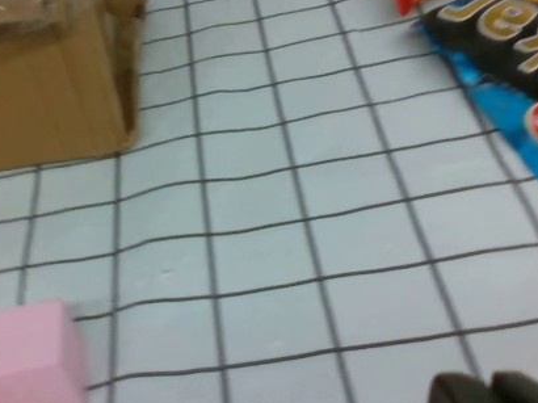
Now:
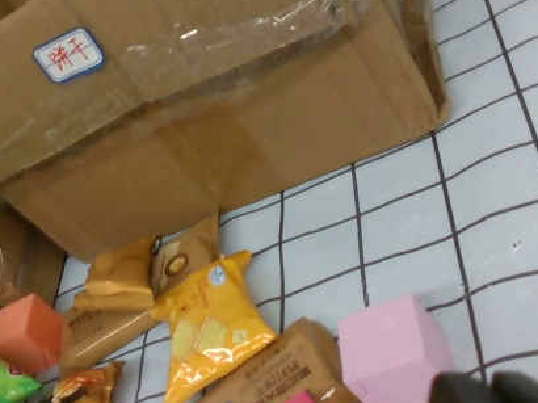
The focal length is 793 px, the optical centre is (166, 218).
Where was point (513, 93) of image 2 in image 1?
[193, 135]
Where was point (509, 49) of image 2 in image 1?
[198, 95]
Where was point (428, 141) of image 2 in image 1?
[112, 160]
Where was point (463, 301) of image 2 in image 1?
[108, 316]
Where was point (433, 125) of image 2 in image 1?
[119, 147]
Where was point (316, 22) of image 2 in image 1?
[26, 11]
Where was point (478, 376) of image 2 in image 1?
[105, 389]
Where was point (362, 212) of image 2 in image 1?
[37, 214]
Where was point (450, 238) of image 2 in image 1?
[111, 255]
